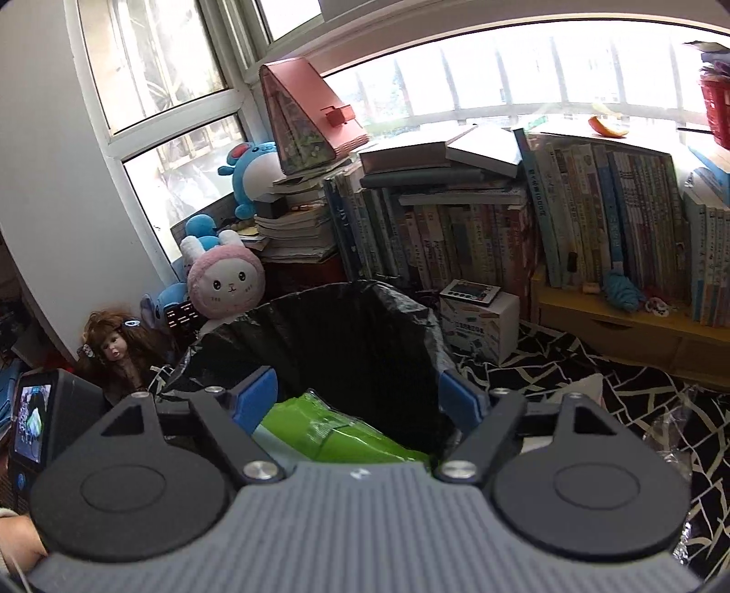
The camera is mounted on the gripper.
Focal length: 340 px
(1) Tell me the distance from the viewpoint to the small box at pixel (479, 323). Use cm.
Solution: 47.1cm
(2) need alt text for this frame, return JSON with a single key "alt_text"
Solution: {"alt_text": "Gripper jaws in front of an open black bag in a room with books and soft toys near bright windows"}
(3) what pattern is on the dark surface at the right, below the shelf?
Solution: It's black with pale, irregular crossing lines.
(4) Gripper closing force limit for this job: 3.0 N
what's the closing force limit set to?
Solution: The closing force limit is 3.0 N.
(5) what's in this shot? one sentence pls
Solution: A dark gripper is in front of an open black plastic bag with something bright green inside, with rows of books, plush toys and a doll by the windows behind it.
